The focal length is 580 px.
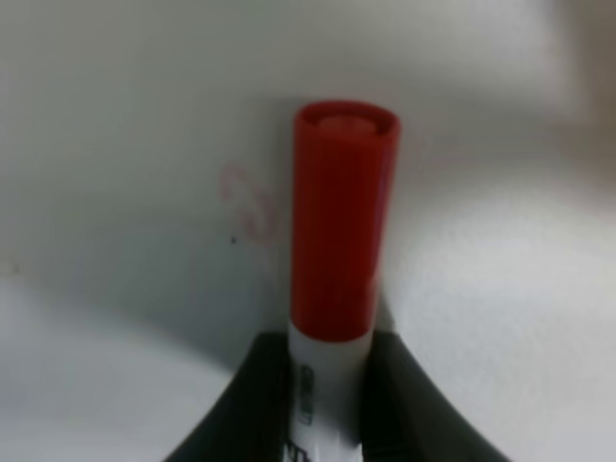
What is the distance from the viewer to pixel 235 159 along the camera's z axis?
9.9cm

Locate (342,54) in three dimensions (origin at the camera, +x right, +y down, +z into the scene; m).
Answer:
(0.005, -0.027, 0.091)

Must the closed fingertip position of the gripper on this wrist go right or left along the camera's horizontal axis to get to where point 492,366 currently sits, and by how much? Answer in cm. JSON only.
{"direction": "right", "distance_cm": 3.5}

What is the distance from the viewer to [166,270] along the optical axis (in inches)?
4.32

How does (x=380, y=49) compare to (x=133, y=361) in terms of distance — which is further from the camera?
(x=133, y=361)

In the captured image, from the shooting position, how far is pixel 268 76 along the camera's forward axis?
0.303 ft

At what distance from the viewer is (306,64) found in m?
0.091

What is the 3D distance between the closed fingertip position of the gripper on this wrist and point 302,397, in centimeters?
1.8

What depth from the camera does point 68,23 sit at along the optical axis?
3.47 inches

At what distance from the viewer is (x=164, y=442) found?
8.0 centimetres

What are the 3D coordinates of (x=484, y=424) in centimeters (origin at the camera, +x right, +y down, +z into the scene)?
(2.5, 2.8, 8.5)

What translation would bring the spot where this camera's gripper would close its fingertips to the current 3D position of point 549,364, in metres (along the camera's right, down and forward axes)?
(0.047, -0.003, 0.001)

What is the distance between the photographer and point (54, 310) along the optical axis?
0.373 ft

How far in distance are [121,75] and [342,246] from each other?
0.142ft

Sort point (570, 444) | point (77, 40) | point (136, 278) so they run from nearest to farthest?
1. point (77, 40)
2. point (136, 278)
3. point (570, 444)

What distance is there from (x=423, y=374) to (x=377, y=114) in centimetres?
4.6

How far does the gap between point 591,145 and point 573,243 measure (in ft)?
0.062

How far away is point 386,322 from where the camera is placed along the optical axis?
0.116 meters

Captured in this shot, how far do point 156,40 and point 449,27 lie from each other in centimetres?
4.4

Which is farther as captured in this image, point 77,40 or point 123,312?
point 123,312

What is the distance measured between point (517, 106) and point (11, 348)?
105 millimetres

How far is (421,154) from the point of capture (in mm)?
99

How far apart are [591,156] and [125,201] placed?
8.0 centimetres

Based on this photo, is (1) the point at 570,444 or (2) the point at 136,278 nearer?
(2) the point at 136,278

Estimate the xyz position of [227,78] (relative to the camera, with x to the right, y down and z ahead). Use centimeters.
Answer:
(-1.3, -2.4, 9.2)

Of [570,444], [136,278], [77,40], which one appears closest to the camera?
[77,40]
